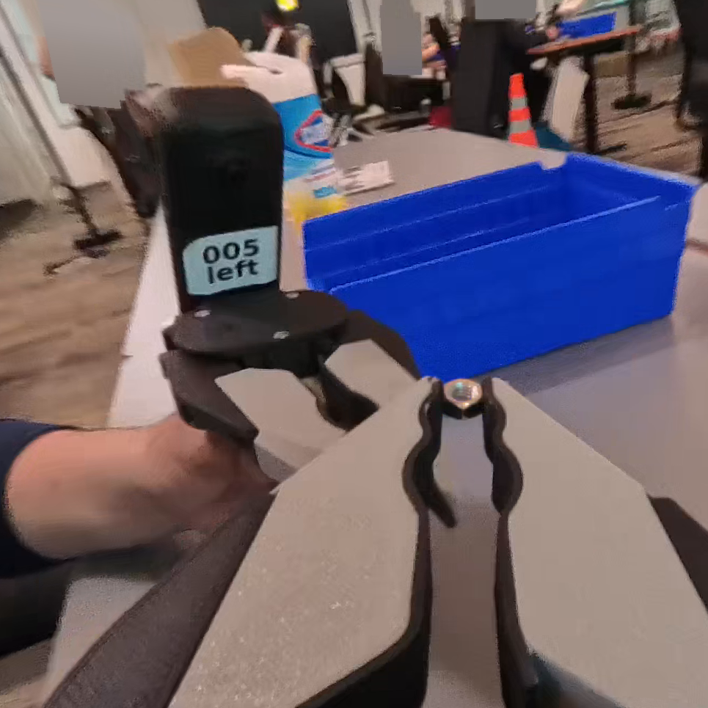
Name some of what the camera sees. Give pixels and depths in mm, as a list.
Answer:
- small hex nut [462, 391]: 135 mm
- blue bin [491, 269]: 415 mm

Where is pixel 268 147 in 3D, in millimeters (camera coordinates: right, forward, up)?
(-28, 247, 75)

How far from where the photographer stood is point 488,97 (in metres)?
2.227

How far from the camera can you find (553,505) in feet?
0.285

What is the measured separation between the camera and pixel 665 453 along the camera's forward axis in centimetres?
32.0

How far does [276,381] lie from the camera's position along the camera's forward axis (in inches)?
9.03

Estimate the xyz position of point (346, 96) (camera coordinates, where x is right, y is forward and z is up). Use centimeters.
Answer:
(1.5, 497.5, 192.9)

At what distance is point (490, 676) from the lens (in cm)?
23.0

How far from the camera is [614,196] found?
530mm

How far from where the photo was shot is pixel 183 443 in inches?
11.86

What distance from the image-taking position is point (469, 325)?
43.6 cm
